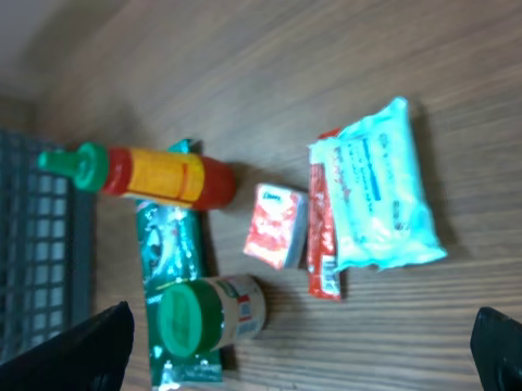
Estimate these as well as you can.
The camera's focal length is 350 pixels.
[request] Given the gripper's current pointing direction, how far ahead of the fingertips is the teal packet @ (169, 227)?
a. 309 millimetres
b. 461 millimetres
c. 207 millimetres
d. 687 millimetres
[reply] a
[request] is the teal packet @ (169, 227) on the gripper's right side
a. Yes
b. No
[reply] b
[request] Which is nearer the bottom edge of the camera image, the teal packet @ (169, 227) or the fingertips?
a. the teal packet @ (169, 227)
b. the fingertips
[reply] b
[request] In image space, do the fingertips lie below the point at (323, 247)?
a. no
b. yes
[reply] b
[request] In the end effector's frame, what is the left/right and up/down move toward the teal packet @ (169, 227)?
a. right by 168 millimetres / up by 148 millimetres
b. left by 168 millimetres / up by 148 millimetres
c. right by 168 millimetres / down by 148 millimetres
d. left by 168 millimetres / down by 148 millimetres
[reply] d
